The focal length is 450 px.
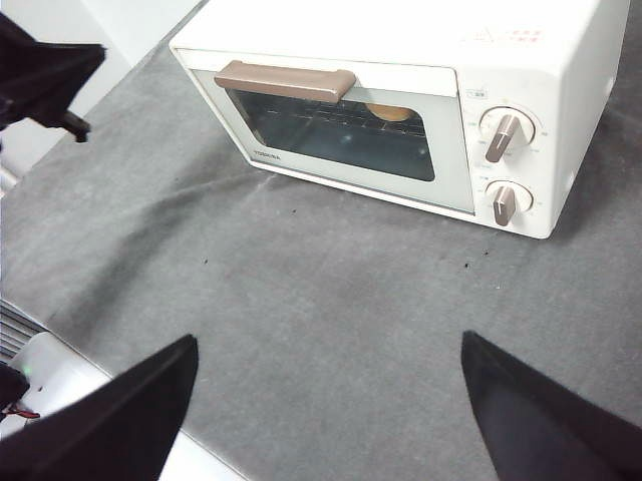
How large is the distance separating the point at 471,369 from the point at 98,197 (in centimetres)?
69.9

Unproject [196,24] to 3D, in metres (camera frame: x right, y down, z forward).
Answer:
(-0.129, -0.209, 0.443)

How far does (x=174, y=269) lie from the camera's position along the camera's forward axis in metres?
0.55

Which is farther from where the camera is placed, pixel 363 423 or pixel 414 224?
pixel 414 224

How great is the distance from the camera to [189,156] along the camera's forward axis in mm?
677

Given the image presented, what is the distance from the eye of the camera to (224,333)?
47.5cm

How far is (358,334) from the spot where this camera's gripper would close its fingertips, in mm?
311

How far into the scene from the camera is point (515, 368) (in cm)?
9.8

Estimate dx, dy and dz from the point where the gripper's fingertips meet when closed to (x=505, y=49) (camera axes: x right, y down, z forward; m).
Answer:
(0.107, -0.146, 0.156)

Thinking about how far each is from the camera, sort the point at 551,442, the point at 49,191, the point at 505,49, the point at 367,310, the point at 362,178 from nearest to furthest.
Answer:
1. the point at 551,442
2. the point at 505,49
3. the point at 367,310
4. the point at 362,178
5. the point at 49,191

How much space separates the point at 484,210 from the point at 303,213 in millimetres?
216

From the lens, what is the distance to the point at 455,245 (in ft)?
1.47

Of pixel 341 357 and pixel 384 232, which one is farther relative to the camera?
pixel 384 232

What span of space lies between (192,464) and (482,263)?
0.32m

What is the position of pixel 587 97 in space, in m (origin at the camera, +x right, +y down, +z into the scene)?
(0.194, -0.107, 0.342)

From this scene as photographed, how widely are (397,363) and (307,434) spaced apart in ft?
0.32

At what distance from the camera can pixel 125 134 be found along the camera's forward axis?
768mm

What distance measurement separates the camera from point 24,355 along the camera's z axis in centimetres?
54.8

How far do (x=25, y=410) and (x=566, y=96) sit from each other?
0.59 metres

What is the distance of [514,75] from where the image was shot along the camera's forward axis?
0.905 feet

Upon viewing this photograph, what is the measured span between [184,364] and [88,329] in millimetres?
501

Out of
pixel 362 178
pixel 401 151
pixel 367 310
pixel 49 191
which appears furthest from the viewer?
pixel 49 191

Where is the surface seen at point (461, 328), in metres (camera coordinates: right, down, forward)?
(0.117, 0.079, 0.399)

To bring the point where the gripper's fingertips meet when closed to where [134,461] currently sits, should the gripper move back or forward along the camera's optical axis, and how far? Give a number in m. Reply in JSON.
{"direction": "back", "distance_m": 0.032}

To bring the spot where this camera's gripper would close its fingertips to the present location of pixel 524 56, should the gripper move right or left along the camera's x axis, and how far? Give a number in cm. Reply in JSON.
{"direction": "right", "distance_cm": 11.5}

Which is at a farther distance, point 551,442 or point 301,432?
point 301,432

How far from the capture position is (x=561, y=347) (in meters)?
0.36
